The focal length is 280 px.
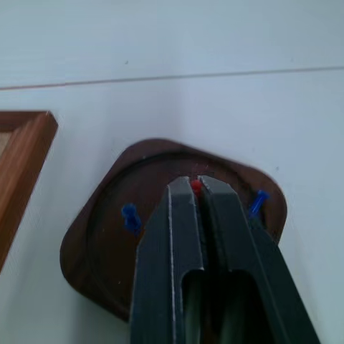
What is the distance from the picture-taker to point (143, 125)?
7.13 inches

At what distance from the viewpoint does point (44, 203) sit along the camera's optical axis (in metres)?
0.15

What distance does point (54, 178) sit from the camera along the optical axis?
16.1cm

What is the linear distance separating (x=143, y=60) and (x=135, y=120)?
0.06 meters

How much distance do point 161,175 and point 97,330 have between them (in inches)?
3.12

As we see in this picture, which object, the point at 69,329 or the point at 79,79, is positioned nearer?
the point at 69,329

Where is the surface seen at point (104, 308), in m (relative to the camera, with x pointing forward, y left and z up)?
(0.119, 0.029, -0.059)

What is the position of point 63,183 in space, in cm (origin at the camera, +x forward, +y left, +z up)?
(15.9, 6.2, -0.7)

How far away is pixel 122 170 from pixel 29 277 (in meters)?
0.07

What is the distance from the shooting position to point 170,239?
0.213ft

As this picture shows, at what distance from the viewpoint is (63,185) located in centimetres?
15.8

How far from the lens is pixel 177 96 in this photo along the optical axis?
0.639 ft

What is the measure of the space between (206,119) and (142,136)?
4.3 cm

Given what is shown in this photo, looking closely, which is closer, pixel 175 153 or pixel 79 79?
pixel 175 153

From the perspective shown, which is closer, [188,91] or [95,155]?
[95,155]

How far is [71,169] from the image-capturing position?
16.4 cm

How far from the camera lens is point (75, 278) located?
0.12 metres
